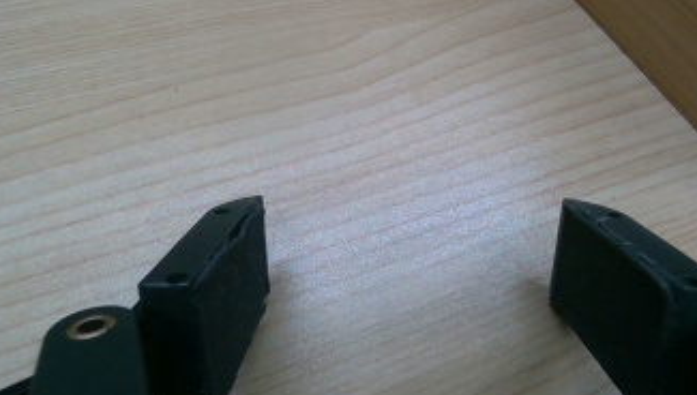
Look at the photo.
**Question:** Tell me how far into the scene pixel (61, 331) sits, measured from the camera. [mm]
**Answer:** Pixel (61, 331) sits about 62 mm away.

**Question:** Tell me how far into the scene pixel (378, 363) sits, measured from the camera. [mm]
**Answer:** Pixel (378, 363) sits about 98 mm away.

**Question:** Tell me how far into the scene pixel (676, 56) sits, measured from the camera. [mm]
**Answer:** Pixel (676, 56) sits about 125 mm away.

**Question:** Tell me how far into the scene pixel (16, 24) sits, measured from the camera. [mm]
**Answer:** Pixel (16, 24) sits about 155 mm away.

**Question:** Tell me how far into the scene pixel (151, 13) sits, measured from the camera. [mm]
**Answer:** Pixel (151, 13) sits about 156 mm away.

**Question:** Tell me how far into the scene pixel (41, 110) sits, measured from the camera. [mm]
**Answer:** Pixel (41, 110) sits about 136 mm away.

